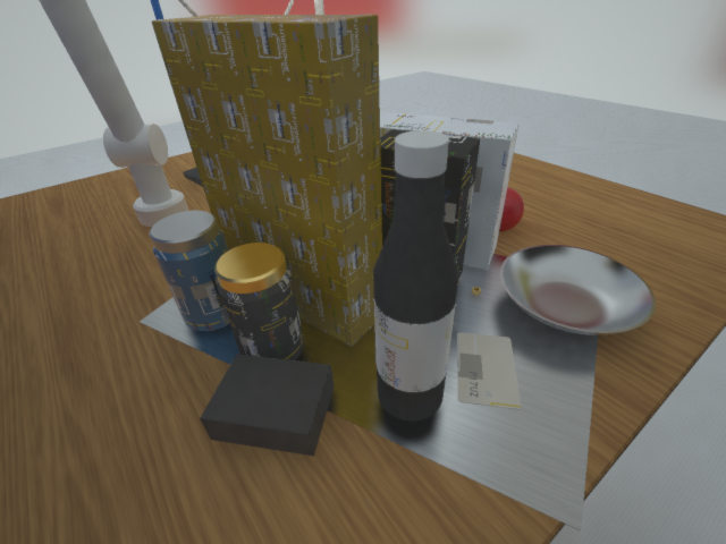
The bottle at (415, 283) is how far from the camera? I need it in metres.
0.248 m.

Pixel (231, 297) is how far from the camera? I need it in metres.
0.324 m.

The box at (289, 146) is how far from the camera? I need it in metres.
0.306 m.

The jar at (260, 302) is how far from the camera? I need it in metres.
0.324 m.

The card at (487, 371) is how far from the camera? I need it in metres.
0.370 m.

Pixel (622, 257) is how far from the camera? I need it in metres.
0.508 m.

